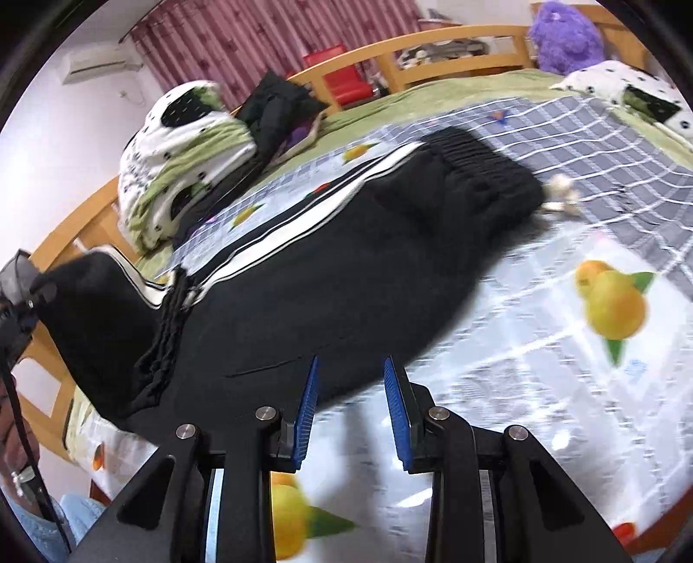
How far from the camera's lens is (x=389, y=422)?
0.136 meters

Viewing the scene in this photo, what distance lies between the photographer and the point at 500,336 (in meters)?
0.137

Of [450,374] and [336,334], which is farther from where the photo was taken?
[336,334]

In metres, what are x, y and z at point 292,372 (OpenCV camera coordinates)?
(-0.040, 0.053, 0.177)

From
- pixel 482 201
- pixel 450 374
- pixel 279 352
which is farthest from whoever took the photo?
pixel 279 352

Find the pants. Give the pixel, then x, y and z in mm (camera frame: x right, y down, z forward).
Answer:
(346, 269), at (-4, -21, 218)

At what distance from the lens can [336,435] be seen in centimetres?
14.1

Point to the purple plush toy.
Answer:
(563, 34)

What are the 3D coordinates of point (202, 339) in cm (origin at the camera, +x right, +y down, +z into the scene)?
(-15.8, 4.7, 25.0)

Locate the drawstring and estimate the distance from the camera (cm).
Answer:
(558, 195), 15.4 cm

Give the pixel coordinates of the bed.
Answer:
(563, 328)

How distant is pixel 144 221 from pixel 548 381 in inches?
38.79

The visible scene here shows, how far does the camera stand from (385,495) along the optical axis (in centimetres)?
10.7

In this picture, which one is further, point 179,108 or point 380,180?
point 179,108

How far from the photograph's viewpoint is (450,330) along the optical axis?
0.512ft

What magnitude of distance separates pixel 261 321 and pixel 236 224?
30.8cm

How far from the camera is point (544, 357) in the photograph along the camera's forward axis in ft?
0.381

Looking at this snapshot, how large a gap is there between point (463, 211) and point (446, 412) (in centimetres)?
14.5

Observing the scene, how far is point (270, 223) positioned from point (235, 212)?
0.943 ft

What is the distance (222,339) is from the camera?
233mm

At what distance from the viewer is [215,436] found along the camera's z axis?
0.226 feet
